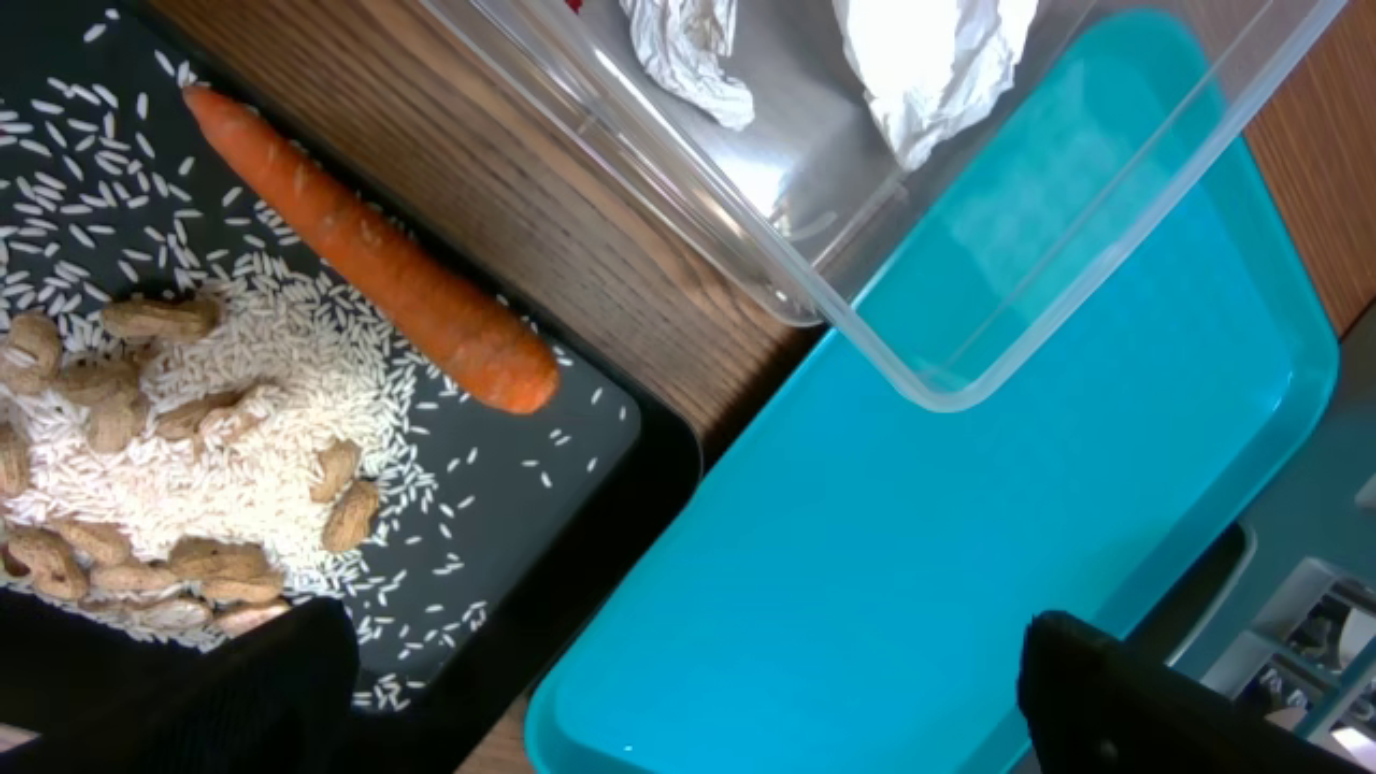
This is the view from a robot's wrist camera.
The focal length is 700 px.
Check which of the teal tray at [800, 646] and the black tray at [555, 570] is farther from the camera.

teal tray

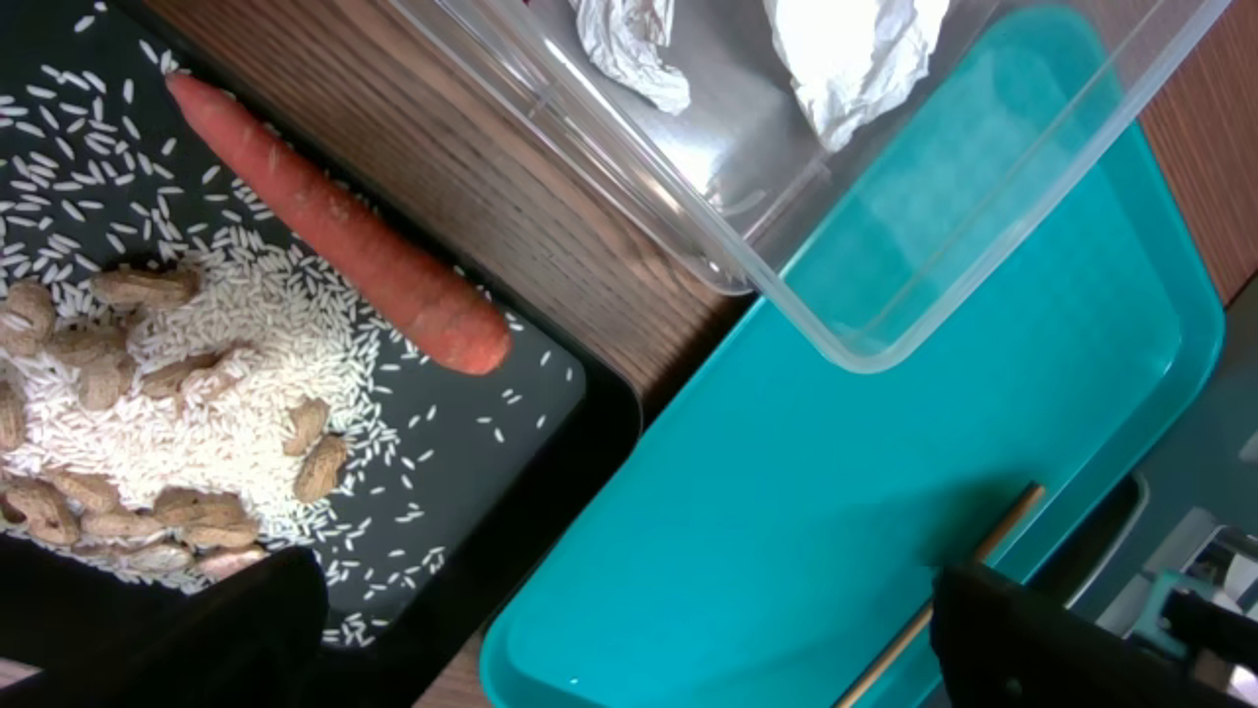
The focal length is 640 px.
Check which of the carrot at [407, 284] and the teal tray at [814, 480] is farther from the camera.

teal tray

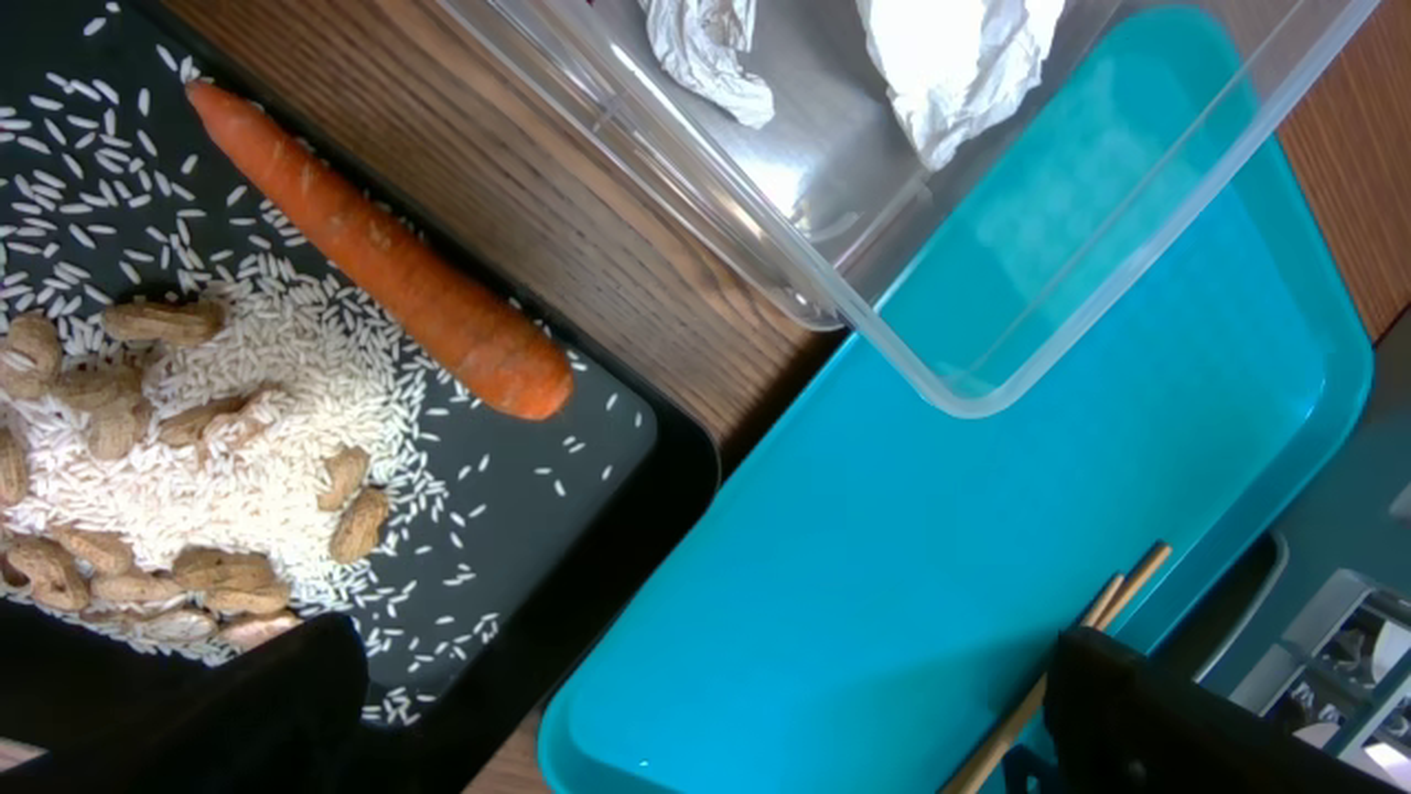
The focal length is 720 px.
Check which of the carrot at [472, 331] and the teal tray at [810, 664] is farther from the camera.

teal tray

